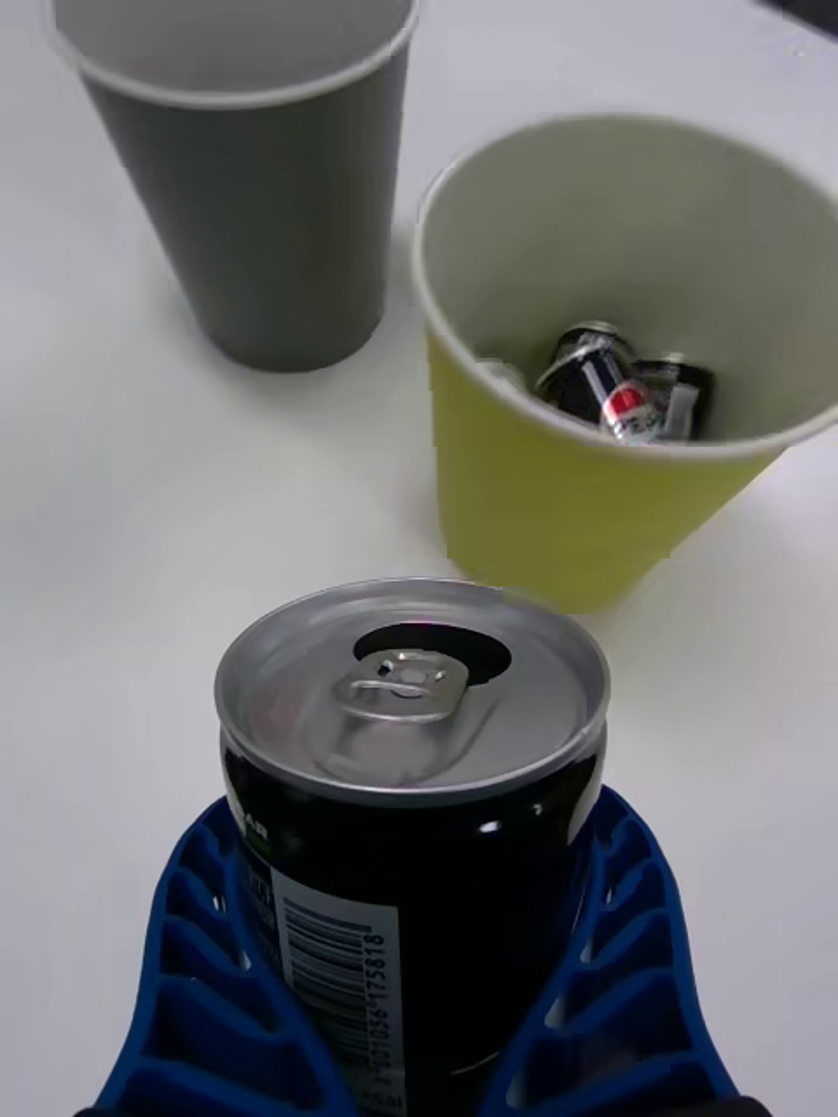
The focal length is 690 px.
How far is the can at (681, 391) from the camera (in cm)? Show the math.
Actual size ≈ 5.5 cm
Edges: (666, 354), (700, 435)
Apparent size = √((700 - 666)² + (435 - 354)²) = 88 px
Distance from the camera = focal length × actual size / apparent size = 690 × 5.5 / 88 = 43.1 cm
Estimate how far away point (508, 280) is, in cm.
39.8
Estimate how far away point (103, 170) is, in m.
0.648
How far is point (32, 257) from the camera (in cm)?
59.7
